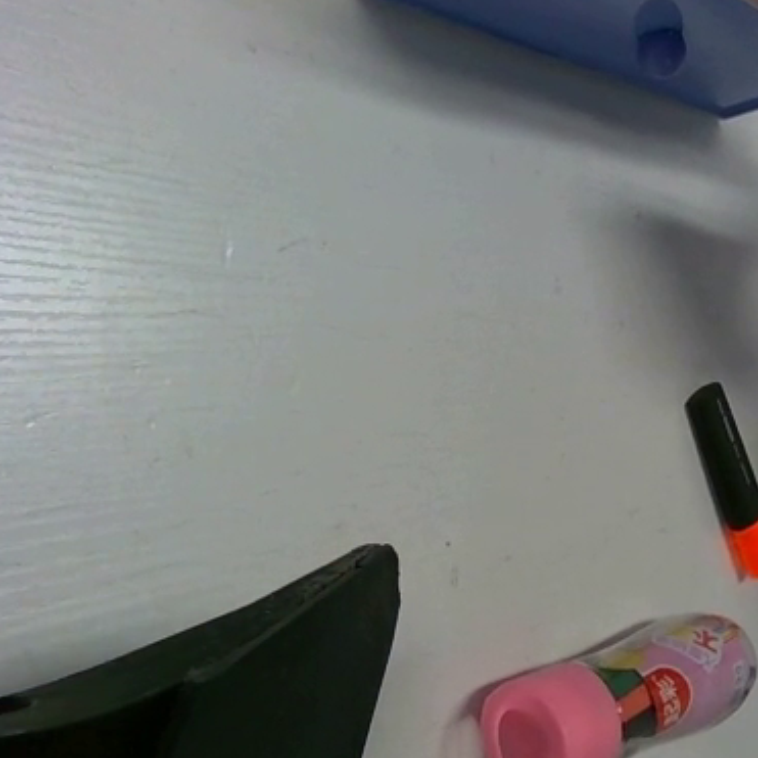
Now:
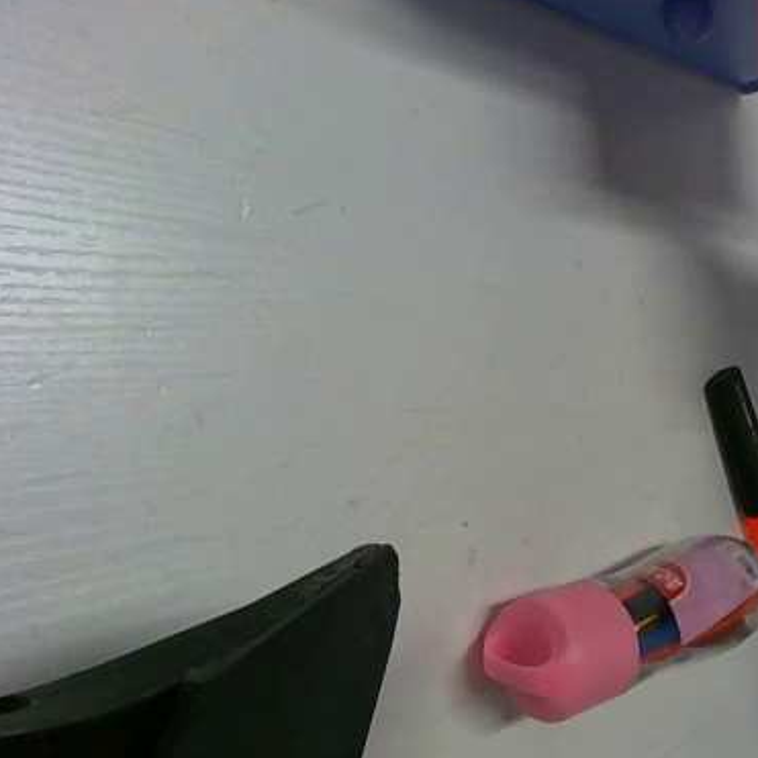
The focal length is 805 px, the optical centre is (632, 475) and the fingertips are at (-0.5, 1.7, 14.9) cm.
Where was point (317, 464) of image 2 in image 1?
[303, 490]
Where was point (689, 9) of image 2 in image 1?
[662, 45]
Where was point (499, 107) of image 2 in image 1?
[478, 142]
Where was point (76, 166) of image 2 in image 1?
[67, 216]
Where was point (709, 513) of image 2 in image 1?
[694, 527]
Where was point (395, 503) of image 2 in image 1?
[379, 525]
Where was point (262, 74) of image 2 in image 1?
[245, 121]
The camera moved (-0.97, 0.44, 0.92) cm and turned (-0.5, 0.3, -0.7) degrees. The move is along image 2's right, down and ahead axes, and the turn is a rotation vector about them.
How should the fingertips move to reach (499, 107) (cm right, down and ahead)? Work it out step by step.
Same point in image 1: (478, 142)
Lens distortion: small
Corrected for the turn = (478, 142) rotated by (0.5, -0.3, 0.7) degrees = (477, 132)
Disparity in y = 132 - 107 = 25 px
Pixels from centre = 132 - 475 = -343 px
Depth = (focal length * move down - pixels from centre * move ahead) / disparity = (805 * 0.44 - (-343) * 0.92) / 25 = (354.2 - (-315.56)) / 25 = 669.76 / 25 = 26.8 cm
Right of the camera: about -4.5 cm
Down from the camera: about -12.4 cm
From the fingertips = (right, down, depth) - fingertips = (-4.5, -12.4, 26.8) - (-0.5, 1.7, 14.9) = (-4.0, -14.1, 11.9) cm
Between the fingers? no
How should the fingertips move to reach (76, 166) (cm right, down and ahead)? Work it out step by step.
Same point in image 1: (67, 216)
Lens distortion: small
Corrected for the turn = (67, 216) rotated by (0.5, -0.3, 0.7) degrees = (62, 200)
Disparity in y = 200 - 166 = 34 px
Pixels from centre = 200 - 475 = -275 px
Depth = (focal length * move down - pixels from centre * move ahead) / disparity = (805 * 0.44 - (-275) * 0.92) / 34 = (354.2 - (-253)) / 34 = 607.2 / 34 = 17.9 cm
Right of the camera: about -12.5 cm
Down from the camera: about -7.0 cm
From the fingertips = (right, down, depth) - fingertips = (-12.5, -7.0, 17.9) - (-0.5, 1.7, 14.9) = (-12.0, -8.7, 3.0) cm
Between the fingers? no
